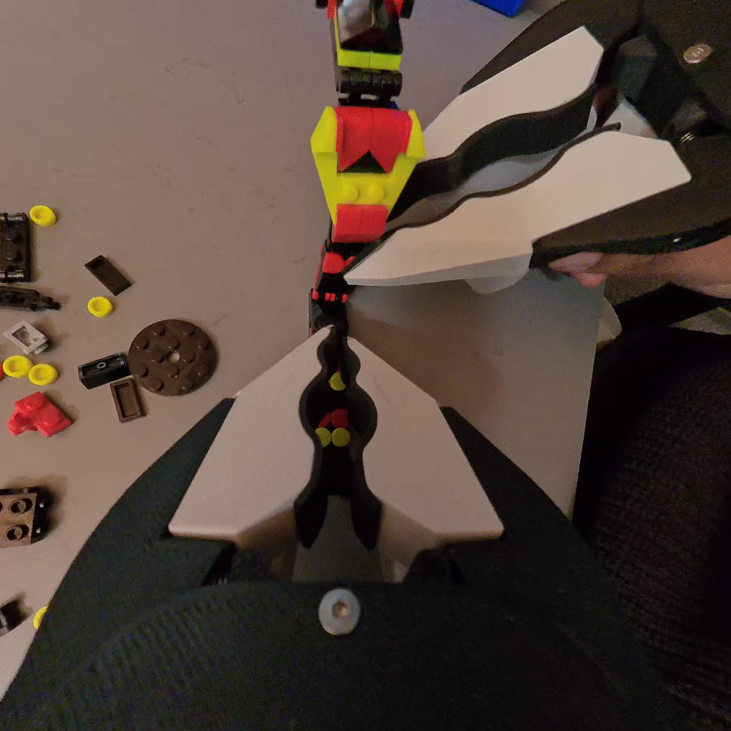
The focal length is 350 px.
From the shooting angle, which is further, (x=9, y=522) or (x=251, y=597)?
(x=9, y=522)

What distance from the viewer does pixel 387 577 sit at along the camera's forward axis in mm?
146

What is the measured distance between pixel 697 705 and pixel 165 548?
0.180 meters

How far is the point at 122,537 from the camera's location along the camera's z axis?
0.060 meters

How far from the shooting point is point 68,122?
0.489 feet

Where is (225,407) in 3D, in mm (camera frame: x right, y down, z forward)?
(-38, 12, 92)

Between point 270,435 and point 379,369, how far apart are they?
0.138 ft

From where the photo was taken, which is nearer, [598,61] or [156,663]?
[156,663]

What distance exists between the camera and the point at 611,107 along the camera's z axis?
0.132 m

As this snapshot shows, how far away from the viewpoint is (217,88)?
0.178m

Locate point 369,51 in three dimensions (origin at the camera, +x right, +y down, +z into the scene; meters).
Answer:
(0.000, -0.077, 0.088)

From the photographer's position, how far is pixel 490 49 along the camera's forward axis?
25.7 centimetres

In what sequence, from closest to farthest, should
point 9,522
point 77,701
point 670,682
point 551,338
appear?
point 77,701, point 9,522, point 670,682, point 551,338

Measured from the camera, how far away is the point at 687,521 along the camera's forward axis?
154mm

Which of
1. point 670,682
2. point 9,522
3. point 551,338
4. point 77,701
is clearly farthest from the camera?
point 551,338

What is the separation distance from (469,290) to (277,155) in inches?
4.87

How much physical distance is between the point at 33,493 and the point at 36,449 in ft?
0.055

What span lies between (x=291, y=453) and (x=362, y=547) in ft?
0.296

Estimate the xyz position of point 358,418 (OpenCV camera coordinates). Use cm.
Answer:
(-0.3, 1.7, 10.8)

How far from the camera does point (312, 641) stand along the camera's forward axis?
0.046m

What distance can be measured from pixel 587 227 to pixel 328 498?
0.432 ft

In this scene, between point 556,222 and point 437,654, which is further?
point 556,222

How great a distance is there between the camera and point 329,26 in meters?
0.214
